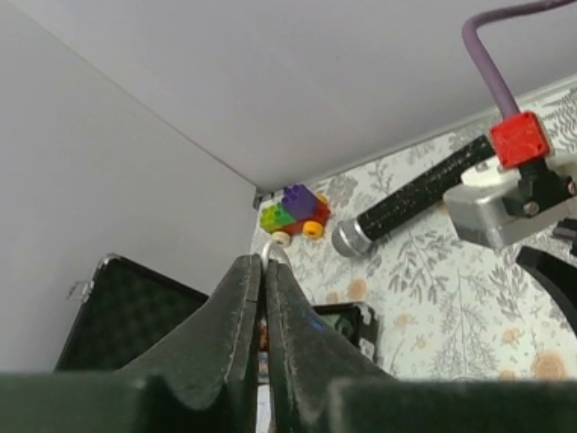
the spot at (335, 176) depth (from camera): 90 centimeters
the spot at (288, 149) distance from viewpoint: 94 centimeters
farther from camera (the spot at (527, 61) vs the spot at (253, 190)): the spot at (253, 190)
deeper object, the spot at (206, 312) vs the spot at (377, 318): the spot at (377, 318)
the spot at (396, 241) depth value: 75 centimeters
